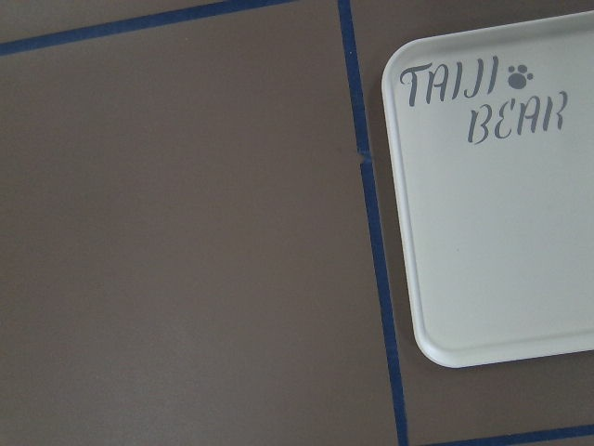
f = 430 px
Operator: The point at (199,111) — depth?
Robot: 360 mm
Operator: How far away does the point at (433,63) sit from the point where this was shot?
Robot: 345 mm
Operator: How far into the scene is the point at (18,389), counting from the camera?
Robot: 395 mm
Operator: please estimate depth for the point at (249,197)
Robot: 366 mm
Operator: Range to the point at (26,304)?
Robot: 386 mm
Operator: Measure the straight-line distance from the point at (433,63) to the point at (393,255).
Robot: 159 mm
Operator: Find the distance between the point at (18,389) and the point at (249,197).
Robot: 280 mm
